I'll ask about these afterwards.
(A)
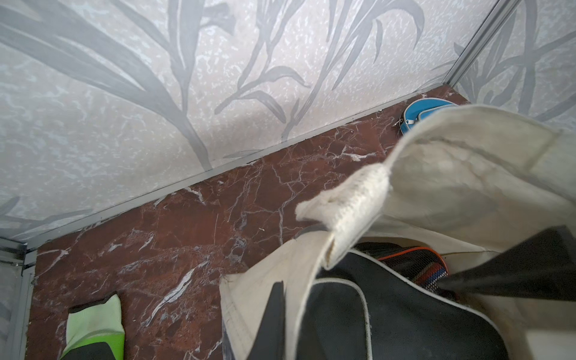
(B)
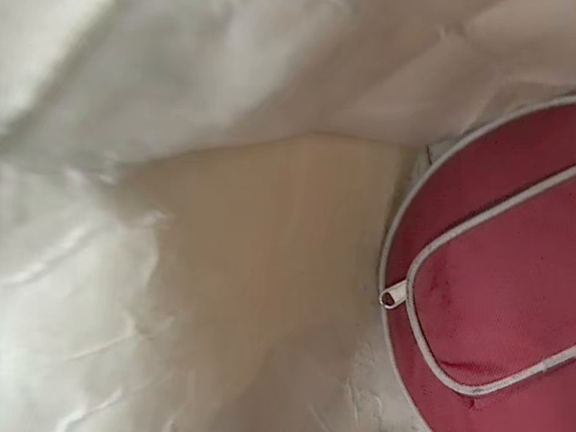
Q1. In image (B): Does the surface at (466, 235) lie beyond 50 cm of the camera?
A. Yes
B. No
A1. B

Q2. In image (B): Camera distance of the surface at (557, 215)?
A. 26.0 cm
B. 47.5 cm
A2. A

